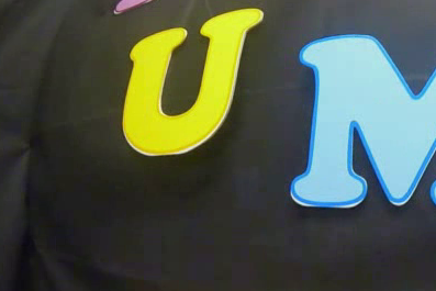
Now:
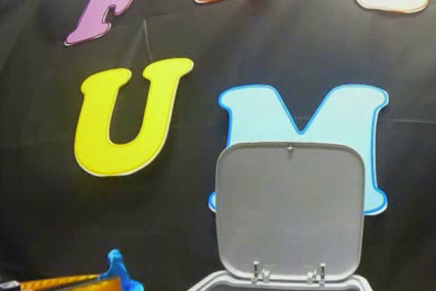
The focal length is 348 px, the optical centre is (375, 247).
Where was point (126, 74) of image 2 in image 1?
[181, 33]
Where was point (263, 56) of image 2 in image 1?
[353, 4]
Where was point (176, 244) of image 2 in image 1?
[251, 242]
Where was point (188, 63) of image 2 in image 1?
[256, 13]
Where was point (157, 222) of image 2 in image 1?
[224, 214]
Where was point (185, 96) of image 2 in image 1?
[254, 53]
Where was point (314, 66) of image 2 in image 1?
[425, 14]
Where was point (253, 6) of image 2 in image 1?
out of view
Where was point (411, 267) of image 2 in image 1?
out of view
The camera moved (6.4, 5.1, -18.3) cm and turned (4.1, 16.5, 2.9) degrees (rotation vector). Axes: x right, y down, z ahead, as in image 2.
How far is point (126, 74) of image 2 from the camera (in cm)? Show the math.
Same point in image 1: (181, 33)
Lens distortion: too large to triangulate
Depth by eye ≈ 55.3 cm
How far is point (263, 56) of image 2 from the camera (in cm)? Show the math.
Same point in image 1: (353, 4)
Lens distortion: too large to triangulate
Depth by eye ≈ 60.5 cm
